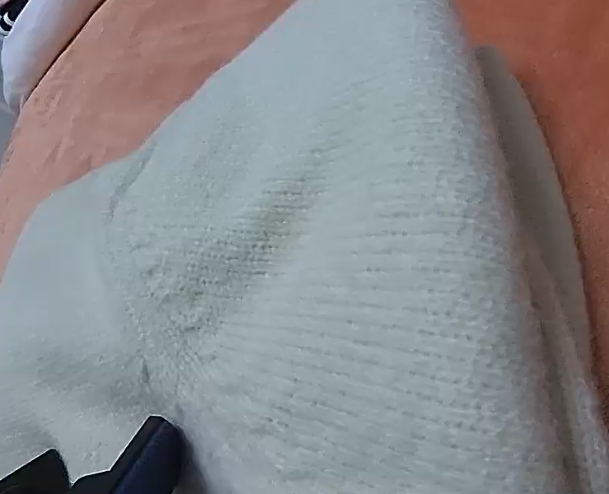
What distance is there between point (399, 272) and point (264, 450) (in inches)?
1.70

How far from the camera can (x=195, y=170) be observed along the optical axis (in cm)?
14.0

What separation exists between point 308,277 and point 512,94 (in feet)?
0.286

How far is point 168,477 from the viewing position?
0.336 feet

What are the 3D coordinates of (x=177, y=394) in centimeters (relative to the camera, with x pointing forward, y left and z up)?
(11.4, 3.0, -3.4)

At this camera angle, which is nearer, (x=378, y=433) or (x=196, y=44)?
(x=378, y=433)

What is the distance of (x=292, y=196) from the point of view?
0.360 feet

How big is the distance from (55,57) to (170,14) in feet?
2.113

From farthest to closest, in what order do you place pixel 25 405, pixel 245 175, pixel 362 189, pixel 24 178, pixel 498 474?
pixel 24 178 > pixel 25 405 > pixel 245 175 > pixel 362 189 > pixel 498 474

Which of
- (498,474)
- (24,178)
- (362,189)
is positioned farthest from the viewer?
(24,178)

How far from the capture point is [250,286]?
10.9cm

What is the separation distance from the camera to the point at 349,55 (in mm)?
118

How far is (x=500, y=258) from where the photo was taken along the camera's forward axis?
79mm

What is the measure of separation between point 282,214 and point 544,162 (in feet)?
0.232

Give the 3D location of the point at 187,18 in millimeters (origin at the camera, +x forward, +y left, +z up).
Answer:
(394, 102, 192)

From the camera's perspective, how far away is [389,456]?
7.7 centimetres

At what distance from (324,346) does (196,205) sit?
0.189 ft

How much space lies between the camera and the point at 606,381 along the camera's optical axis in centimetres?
10.1

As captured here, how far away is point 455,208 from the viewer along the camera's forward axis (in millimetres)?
84

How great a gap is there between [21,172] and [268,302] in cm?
74.7

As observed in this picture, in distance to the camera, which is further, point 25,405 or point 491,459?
point 25,405

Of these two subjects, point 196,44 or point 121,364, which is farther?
point 196,44

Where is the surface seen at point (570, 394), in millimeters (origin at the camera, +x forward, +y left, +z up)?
(81, -48, -26)
